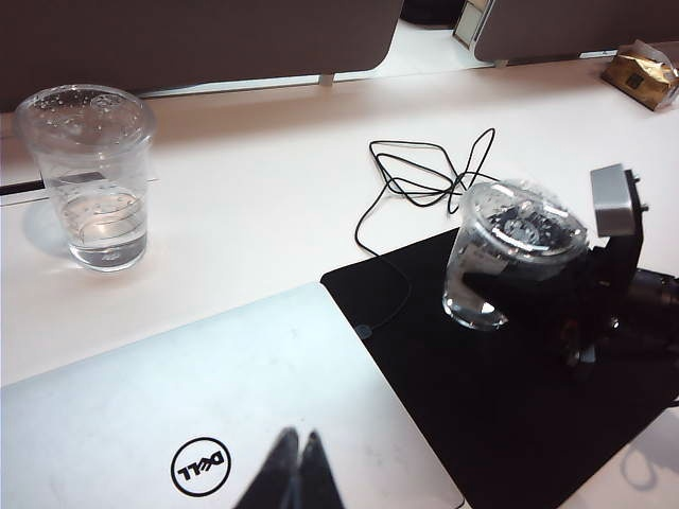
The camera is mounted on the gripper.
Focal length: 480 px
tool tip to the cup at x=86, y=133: 0.343 m.
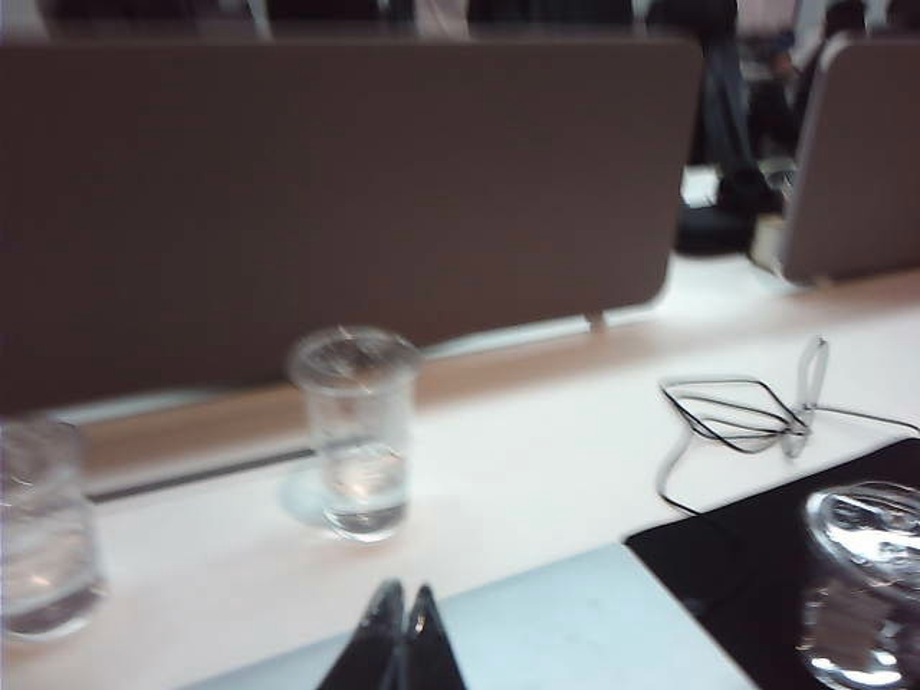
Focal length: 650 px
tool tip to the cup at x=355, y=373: 0.376 m.
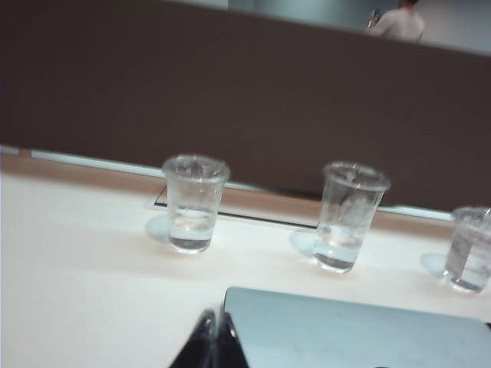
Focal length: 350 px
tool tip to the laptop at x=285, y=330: 0.305 m.
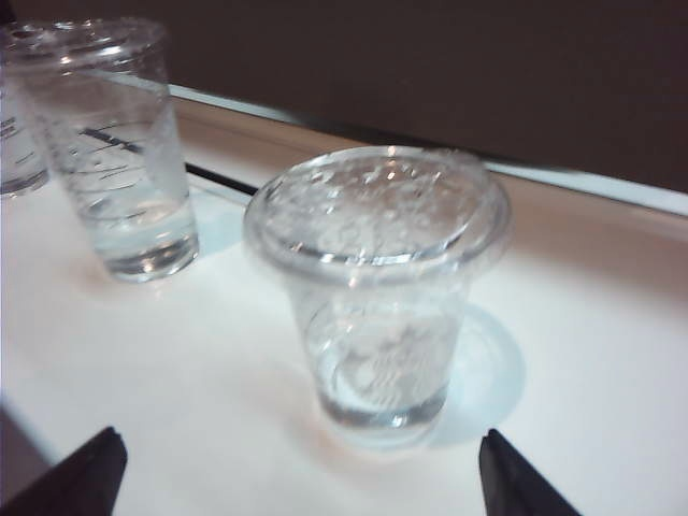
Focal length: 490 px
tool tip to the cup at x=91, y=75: 0.233 m.
